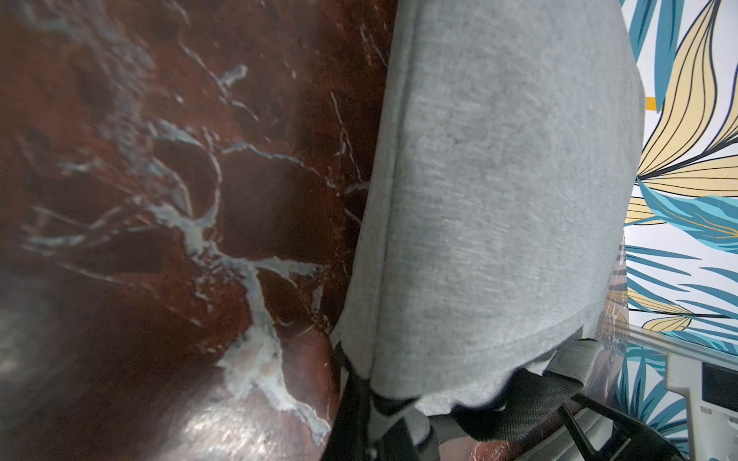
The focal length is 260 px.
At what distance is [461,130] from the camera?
7.8 centimetres

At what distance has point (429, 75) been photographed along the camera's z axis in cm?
7.5

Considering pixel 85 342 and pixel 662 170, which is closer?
pixel 85 342

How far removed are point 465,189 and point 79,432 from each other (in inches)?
4.96

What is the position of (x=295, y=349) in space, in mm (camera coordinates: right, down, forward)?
(-29, 45, 105)

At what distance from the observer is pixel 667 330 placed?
2.209ft

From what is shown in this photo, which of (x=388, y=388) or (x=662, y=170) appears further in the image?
(x=662, y=170)

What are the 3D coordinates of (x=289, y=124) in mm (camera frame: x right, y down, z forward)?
(-28, -36, 93)

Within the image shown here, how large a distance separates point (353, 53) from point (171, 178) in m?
0.079

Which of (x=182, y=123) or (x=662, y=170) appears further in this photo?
(x=662, y=170)

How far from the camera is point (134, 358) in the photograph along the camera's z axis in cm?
7.5

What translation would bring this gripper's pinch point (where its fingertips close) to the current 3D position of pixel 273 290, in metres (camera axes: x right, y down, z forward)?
(-0.036, -0.029, 0.001)

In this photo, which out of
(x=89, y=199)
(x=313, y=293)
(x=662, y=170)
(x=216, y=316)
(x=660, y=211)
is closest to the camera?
(x=89, y=199)

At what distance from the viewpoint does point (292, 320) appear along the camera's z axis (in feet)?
0.337

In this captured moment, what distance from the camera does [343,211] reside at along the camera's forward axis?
0.111m

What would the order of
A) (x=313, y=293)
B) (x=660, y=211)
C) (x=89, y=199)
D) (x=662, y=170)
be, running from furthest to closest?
(x=660, y=211)
(x=662, y=170)
(x=313, y=293)
(x=89, y=199)

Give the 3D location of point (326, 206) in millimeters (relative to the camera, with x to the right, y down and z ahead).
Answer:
(-17, -9, 106)

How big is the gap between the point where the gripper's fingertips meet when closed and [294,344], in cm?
3.2

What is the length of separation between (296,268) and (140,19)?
81 millimetres

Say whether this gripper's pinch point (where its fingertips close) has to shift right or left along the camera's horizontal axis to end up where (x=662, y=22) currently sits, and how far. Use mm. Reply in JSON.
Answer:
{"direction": "right", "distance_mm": 346}

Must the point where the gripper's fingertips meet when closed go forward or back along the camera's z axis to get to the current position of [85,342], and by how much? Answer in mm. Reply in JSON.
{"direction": "back", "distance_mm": 27}

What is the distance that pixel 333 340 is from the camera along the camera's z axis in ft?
0.375

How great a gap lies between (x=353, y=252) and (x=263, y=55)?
77 millimetres

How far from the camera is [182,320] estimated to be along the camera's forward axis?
3.18 inches

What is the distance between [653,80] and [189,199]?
1.768 ft

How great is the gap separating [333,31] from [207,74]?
0.049 m

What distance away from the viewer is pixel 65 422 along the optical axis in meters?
0.068
